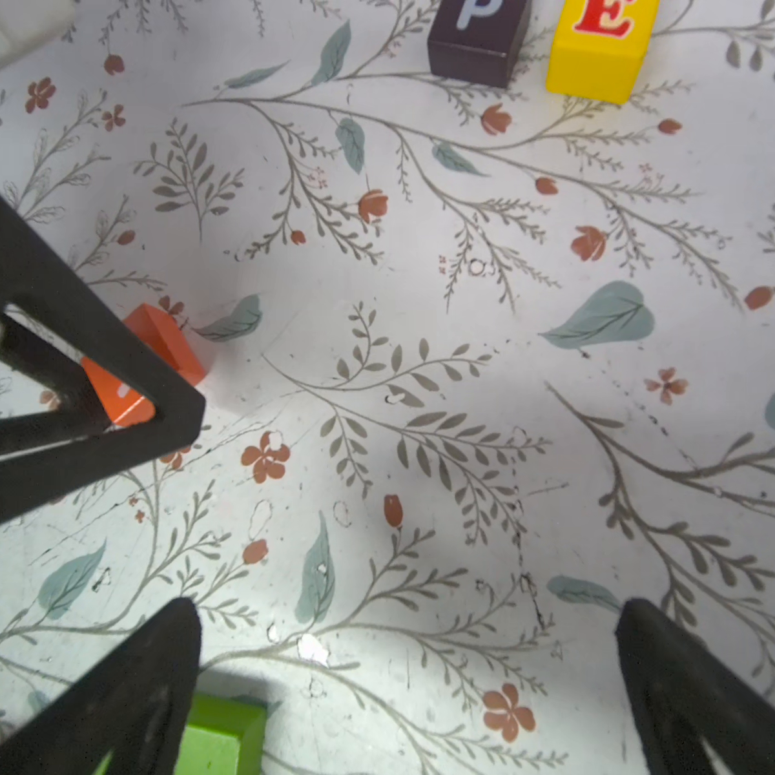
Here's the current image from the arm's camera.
If the gripper ignored the item closer to the image's top edge, which of the green block seen at (224, 733) or the cube seen at (151, 324) would it pick?
A: the green block
B: the cube

A

If only the right half of the picture were blacked out, would the cube seen at (151, 324) be mostly blacked out too?
A: no
B: yes

A

